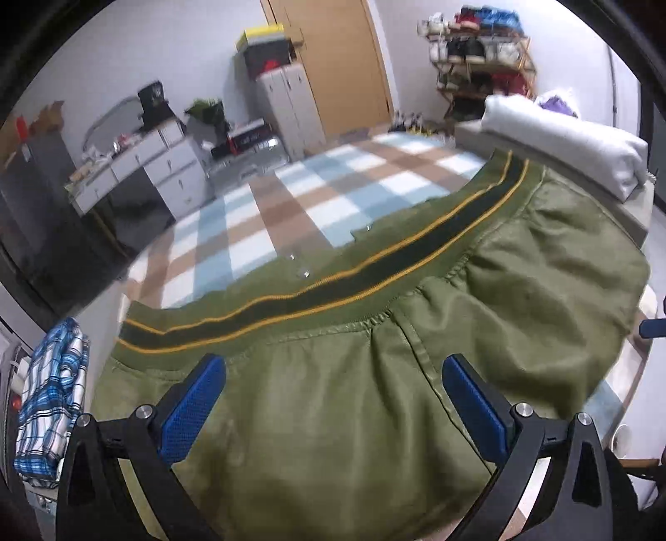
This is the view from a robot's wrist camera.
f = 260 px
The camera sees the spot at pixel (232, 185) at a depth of 4.2 feet.
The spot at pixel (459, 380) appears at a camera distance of 0.3 feet.
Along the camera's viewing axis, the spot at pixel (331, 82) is 5.5 feet out.
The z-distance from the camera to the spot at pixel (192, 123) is 4.5 feet.
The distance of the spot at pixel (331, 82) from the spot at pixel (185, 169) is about 4.5 feet.
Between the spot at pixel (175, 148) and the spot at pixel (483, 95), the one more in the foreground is the spot at pixel (483, 95).
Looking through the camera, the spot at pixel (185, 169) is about 4.3 feet away.
